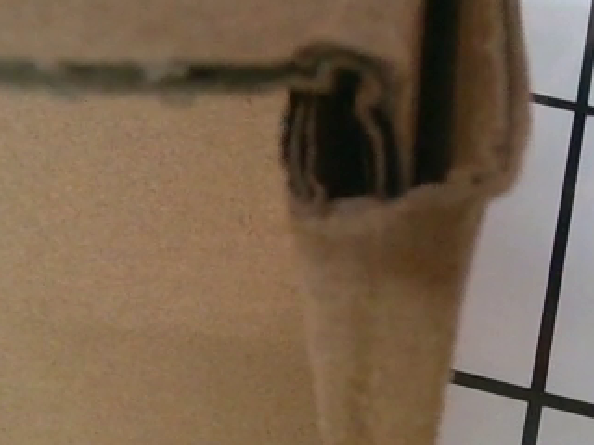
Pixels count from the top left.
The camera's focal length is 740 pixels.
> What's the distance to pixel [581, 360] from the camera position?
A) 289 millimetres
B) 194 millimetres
B
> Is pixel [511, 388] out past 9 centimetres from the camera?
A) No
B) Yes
B
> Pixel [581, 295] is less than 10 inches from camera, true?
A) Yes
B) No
A
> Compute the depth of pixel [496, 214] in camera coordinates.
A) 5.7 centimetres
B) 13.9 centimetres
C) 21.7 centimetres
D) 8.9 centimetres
C
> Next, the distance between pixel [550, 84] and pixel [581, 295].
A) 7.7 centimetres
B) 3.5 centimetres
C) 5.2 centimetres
A
